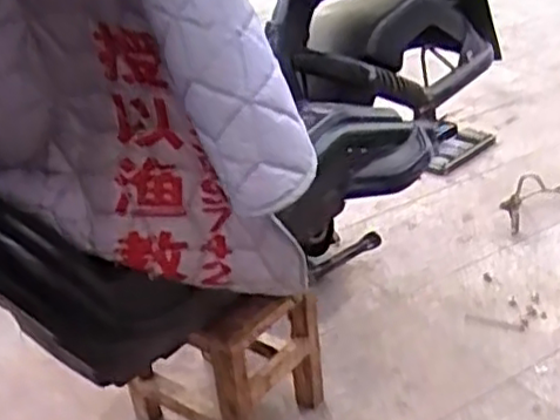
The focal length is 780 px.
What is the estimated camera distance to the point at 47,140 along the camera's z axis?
2.862 ft

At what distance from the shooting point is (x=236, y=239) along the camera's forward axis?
0.883m

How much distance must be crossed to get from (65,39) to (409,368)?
0.816 meters

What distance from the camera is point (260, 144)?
26.26 inches

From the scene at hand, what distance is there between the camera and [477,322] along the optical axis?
144.6 centimetres

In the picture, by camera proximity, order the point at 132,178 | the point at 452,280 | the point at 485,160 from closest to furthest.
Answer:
the point at 132,178 → the point at 452,280 → the point at 485,160

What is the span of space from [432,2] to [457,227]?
2.142ft

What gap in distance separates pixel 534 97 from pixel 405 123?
4.848ft

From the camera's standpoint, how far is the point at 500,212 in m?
1.730

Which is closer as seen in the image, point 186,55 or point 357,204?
point 186,55

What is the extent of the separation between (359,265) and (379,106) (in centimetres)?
55.2

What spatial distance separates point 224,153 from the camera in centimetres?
67.7

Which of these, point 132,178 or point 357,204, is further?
point 357,204

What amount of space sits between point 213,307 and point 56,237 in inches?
9.27

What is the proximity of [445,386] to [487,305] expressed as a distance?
0.881 feet

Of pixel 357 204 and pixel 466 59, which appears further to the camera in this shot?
pixel 357 204

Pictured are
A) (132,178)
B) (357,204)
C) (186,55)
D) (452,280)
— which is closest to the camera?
(186,55)

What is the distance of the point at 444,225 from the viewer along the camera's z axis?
5.926 ft

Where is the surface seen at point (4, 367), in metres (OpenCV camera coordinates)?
(-0.510, 0.293, 1.473)

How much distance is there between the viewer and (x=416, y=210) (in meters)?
1.847

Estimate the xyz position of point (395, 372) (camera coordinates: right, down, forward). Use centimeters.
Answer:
(19.7, 27.9, 132.4)

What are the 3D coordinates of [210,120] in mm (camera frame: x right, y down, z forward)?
(-60, -78, 680)

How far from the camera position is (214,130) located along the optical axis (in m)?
0.681
